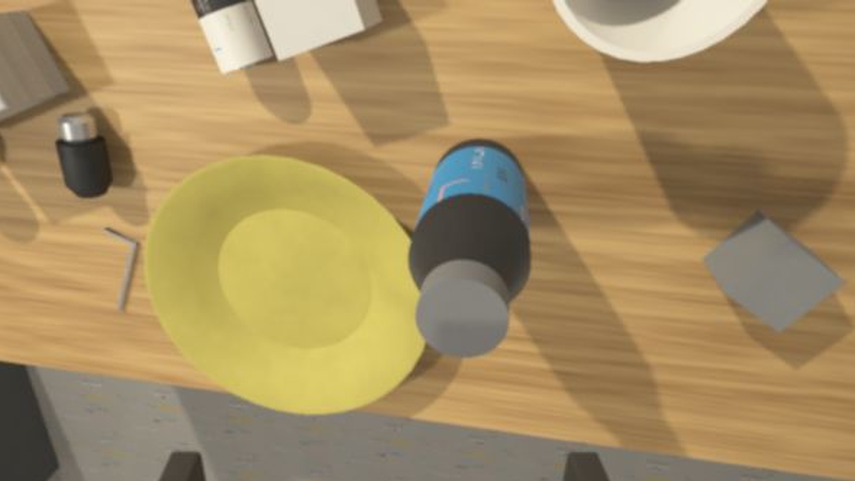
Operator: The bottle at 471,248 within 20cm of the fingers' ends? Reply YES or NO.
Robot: YES.
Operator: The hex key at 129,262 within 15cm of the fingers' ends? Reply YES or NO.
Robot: NO.
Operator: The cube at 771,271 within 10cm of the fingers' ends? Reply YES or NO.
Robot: NO.
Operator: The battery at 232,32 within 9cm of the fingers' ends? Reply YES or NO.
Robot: NO.
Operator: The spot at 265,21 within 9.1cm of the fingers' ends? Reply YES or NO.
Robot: NO.
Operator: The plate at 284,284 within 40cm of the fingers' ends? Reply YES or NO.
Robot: YES.
